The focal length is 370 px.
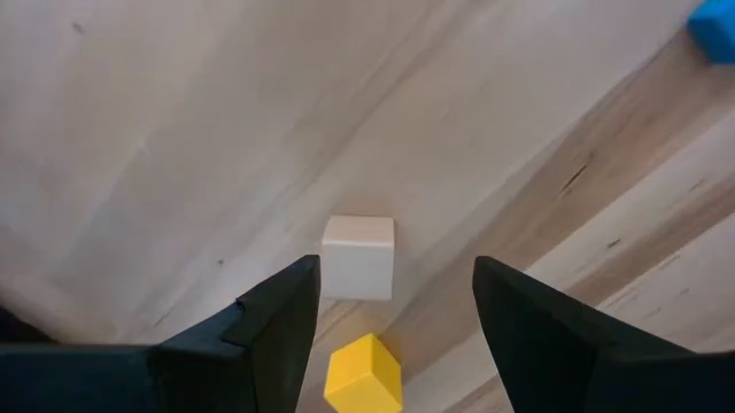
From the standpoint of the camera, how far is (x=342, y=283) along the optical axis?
0.162m

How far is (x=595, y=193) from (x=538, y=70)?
6.4 cm

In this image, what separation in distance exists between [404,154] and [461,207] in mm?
37

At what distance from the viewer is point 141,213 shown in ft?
0.602

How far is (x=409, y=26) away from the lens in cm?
14.9

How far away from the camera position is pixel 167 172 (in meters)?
0.175

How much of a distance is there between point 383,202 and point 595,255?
0.109 meters

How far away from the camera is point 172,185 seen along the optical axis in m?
0.177

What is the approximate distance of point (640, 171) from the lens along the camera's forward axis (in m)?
0.167

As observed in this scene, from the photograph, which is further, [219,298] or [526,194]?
[219,298]

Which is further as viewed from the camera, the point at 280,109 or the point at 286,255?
the point at 286,255

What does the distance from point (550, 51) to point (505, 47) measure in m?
0.018

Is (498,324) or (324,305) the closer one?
(498,324)

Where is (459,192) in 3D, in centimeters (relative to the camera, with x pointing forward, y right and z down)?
(17.4, 4.2, -0.8)

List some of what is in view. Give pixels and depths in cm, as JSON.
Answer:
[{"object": "plain wood cube", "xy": [357, 258], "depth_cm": 15.9}, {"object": "yellow cube", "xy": [364, 373], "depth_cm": 17.9}]

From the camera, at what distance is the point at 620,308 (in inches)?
7.64

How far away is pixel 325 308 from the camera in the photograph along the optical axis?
0.200 m

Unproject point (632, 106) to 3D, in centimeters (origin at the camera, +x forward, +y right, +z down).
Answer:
(15.7, 11.2, -4.4)
